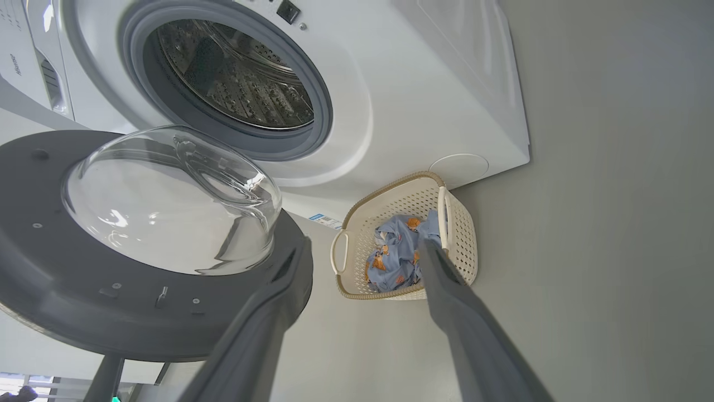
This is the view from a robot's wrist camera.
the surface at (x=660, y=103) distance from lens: 38.1 cm
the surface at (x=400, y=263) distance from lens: 55.9 cm
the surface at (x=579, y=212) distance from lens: 41.2 cm
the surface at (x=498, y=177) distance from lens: 54.0 cm
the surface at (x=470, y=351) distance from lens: 6.8 cm
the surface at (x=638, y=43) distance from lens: 43.1 cm
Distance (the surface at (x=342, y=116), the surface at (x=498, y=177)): 32.3 cm
